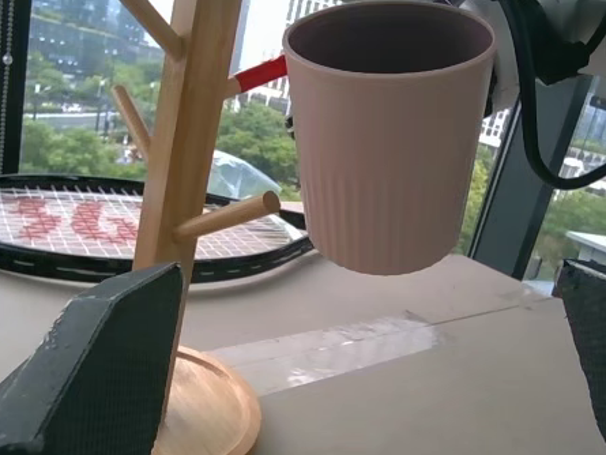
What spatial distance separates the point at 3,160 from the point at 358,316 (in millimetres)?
576

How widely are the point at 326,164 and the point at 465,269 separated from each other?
52.5 cm

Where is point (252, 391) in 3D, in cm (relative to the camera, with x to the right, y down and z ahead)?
(-2.8, 9.2, 30.0)

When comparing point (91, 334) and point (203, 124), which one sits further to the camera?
point (203, 124)

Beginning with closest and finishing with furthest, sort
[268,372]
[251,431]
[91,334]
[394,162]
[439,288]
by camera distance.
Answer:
[91,334]
[394,162]
[251,431]
[268,372]
[439,288]

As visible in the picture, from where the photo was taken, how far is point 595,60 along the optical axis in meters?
0.307

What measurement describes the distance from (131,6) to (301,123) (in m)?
0.075

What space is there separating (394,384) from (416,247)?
17.9 cm

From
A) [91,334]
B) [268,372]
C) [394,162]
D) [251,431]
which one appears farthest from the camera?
[268,372]

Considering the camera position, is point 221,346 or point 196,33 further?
point 221,346

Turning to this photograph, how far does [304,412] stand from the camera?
1.026 feet

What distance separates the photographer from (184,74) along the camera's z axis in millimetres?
209

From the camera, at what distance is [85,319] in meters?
0.072

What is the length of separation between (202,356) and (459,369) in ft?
0.668

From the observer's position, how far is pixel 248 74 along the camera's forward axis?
24.1 centimetres

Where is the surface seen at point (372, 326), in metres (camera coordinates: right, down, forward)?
(0.060, 0.084, 0.455)

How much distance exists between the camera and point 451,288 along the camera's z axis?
601 mm

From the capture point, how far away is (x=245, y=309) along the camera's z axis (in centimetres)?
43.3

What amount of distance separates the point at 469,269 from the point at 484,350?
0.253 metres

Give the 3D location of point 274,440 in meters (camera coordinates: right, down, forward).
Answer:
(-0.015, 0.113, 0.280)

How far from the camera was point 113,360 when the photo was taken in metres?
0.072

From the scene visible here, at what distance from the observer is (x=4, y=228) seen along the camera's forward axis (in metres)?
0.461

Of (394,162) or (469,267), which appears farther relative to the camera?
(469,267)
